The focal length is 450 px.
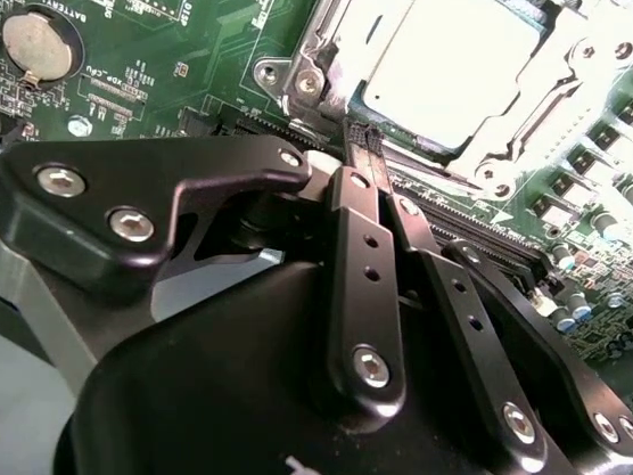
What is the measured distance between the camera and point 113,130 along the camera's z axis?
15.8 centimetres

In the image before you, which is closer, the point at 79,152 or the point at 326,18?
the point at 79,152

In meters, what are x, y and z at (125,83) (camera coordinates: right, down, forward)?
(-0.063, -0.050, 0.148)

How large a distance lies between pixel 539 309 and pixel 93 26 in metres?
0.187

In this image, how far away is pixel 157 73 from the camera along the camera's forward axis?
145mm

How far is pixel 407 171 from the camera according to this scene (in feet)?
0.533

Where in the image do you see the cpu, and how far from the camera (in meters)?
(449, 66), 0.134 meters

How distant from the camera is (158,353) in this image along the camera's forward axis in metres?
0.063

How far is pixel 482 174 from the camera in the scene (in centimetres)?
15.7

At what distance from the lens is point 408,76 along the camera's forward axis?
13.6 cm

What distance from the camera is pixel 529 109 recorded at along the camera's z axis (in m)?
0.143

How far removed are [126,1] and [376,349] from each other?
0.410ft

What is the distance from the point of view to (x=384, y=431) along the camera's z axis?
0.227ft

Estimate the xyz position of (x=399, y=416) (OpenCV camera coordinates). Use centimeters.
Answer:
(1.3, 2.9, 7.3)

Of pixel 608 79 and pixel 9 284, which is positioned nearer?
pixel 9 284

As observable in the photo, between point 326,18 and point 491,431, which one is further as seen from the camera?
point 326,18

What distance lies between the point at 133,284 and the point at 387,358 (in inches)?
1.68
